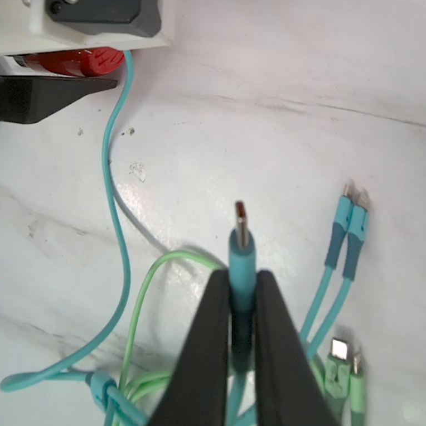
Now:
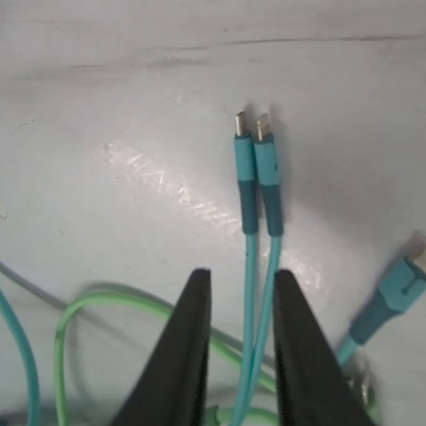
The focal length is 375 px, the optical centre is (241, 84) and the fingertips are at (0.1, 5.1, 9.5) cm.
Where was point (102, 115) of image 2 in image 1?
[228, 130]
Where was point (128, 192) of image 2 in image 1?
[233, 184]
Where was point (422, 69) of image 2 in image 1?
out of view
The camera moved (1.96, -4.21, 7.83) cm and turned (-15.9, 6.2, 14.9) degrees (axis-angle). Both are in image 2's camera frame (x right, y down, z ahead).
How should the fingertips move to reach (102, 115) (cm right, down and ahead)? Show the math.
Match in image 1: (228, 130)
Lens distortion: small
With the camera's turn undone = (228, 130) rotated by (15.9, -6.2, -14.9) degrees = (186, 33)
Disparity in x = 186 - 102 = 84 px
Pixels from centre = 186 - 241 = -55 px
Depth = (focal length × move right - pixels from centre × move ahead) / disparity = (375 × 1.96 - (-55) × 7.83) / 84 = (735 - (-430.65)) / 84 = 1165.65 / 84 = 13.9 cm
Right of the camera = (x - centre x) × depth / focal length = (102 - 241) × 13.9 / 375 = -5.2 cm
Down from the camera = (y - centre y) × depth / focal length = (115 - 84) × 13.9 / 375 = 1.1 cm
Offset = (right, down, depth) - fingertips = (-5.2, 1.1, 13.9) - (0.1, 5.1, 9.5) = (-5.3, -4.0, 4.4) cm
Would closing now pinch that exact spot? no
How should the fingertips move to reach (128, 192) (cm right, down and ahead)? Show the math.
Match in image 1: (233, 184)
Lens distortion: small
With the camera's turn undone = (233, 184) rotated by (15.9, -6.2, -14.9) degrees = (205, 83)
Disparity in y = 83 - 192 = -109 px
Pixels from centre = 83 - 84 = -1 px
Depth = (focal length × move down - pixels from centre × move ahead) / disparity = (375 × (-4.21) - (-1) × 7.83) / (-109) = (-1578.75 - (-7.83)) / (-109) = -1570.92 / (-109) = 14.4 cm
Right of the camera ≈ -4.3 cm
Down from the camera ≈ 3.8 cm
Offset = (right, down, depth) - fingertips = (-4.3, 3.8, 14.4) - (0.1, 5.1, 9.5) = (-4.4, -1.3, 4.9) cm
Would closing now pinch that exact spot? no
